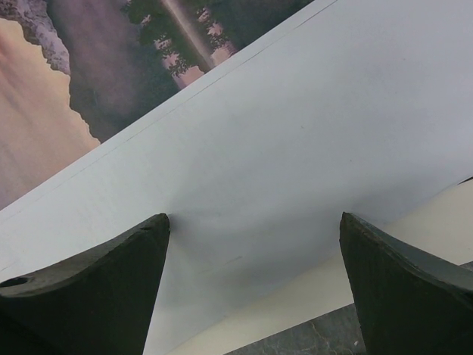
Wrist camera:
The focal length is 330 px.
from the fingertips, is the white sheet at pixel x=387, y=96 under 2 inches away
No
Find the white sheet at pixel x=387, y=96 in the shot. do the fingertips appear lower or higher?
Lower
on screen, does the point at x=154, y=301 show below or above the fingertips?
Below
